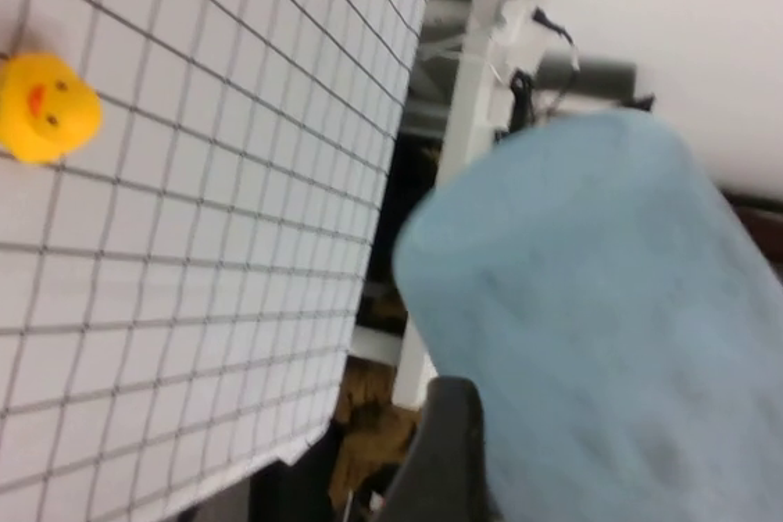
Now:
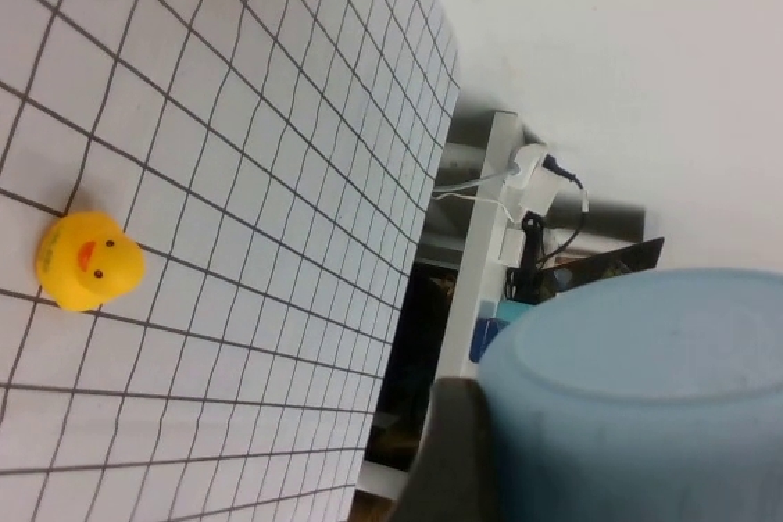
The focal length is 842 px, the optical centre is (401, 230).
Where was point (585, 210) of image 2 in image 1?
[575, 68]
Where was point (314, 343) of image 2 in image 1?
[298, 206]
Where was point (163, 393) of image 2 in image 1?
[141, 254]
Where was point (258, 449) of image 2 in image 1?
[246, 312]
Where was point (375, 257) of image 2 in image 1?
[358, 117]
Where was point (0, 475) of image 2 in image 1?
out of view
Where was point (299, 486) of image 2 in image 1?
[290, 350]
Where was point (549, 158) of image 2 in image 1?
[537, 11]
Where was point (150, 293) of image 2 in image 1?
[115, 147]
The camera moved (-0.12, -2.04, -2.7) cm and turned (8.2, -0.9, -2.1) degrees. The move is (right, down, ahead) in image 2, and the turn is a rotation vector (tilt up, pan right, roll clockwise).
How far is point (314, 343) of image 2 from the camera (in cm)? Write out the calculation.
In image 1: (298, 206)
Lens distortion: small
With the camera's turn undone = (298, 206) rotated by (-8.2, 0.9, 2.1) degrees = (310, 323)
Disparity in y = 323 - 343 = -20 px
Pixels from centre = 323 - 230 = 93 px
Depth = (focal length * move down - pixels from centre * move ahead) / disparity = (842 * (-2.04) - 93 * (-2.7)) / (-20) = (-1717.68 - (-251.1)) / (-20) = -1466.58 / (-20) = 73.3 cm
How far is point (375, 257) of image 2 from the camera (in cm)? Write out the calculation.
In image 1: (358, 117)
Lens distortion: small
With the camera's turn undone = (358, 117) rotated by (-8.2, 0.9, 2.1) degrees = (374, 237)
Disparity in y = 237 - 257 = -20 px
Pixels from centre = 237 - 230 = 7 px
Depth = (focal length * move down - pixels from centre * move ahead) / disparity = (842 * (-2.04) - 7 * (-2.7)) / (-20) = (-1717.68 - (-18.9)) / (-20) = -1698.78 / (-20) = 84.9 cm
